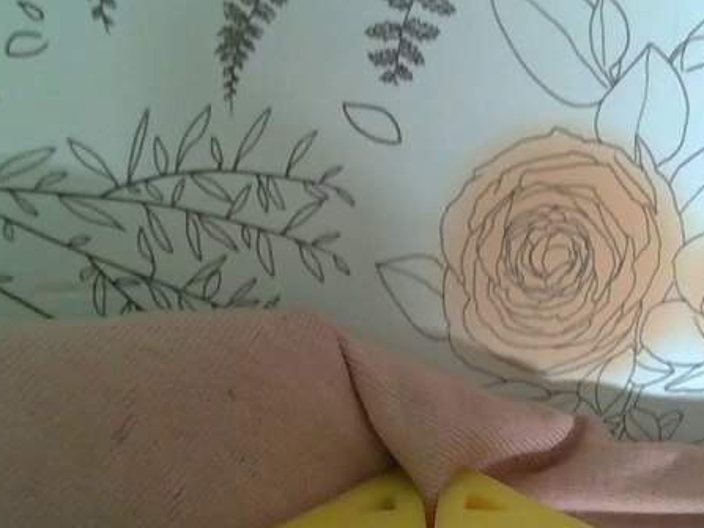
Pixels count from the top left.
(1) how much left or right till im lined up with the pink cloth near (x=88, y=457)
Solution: left: 4.3 cm
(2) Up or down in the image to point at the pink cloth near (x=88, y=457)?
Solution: up
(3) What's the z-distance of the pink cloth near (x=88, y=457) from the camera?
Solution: 7.6 cm
